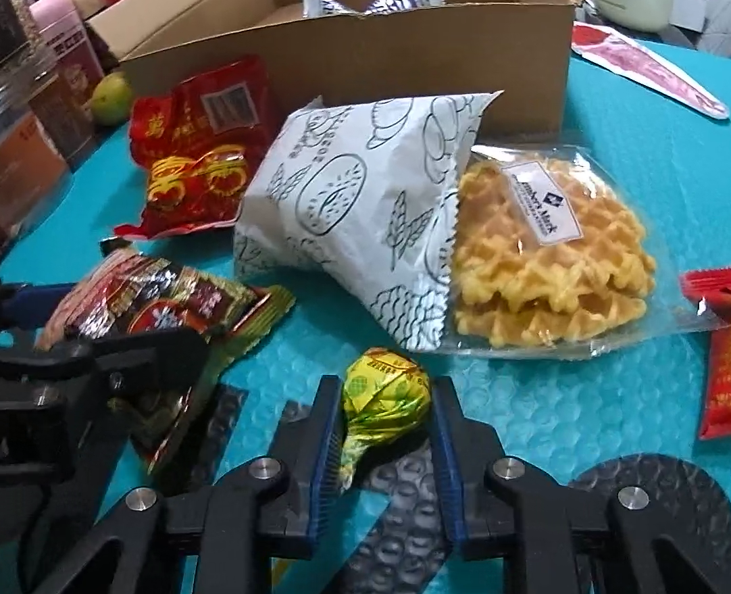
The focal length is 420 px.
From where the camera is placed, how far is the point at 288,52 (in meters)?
0.157

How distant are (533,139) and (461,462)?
0.159 metres

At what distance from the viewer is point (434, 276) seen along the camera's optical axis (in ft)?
0.391

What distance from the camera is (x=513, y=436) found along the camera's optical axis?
118 millimetres

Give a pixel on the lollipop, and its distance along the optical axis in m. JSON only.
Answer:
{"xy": [384, 382], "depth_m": 0.113}

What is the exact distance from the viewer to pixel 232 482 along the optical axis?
75mm

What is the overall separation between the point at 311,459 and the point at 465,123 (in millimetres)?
108

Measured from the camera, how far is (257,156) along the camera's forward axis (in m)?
0.188

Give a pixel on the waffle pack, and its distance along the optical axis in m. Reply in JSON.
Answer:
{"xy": [552, 250], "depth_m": 0.122}

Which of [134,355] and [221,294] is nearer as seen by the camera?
[134,355]

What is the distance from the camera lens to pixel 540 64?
147 millimetres

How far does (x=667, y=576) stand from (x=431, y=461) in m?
0.078

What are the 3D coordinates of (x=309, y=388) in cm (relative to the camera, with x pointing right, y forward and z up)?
(-1.9, 14.0, -3.2)

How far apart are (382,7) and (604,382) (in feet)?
0.977

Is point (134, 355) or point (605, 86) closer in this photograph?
point (134, 355)

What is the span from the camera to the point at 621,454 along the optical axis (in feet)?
0.346

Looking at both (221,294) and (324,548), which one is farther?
(221,294)

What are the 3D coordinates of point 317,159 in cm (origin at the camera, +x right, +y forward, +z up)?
(-1.6, 12.9, 4.4)

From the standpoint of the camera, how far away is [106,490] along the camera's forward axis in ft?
0.409
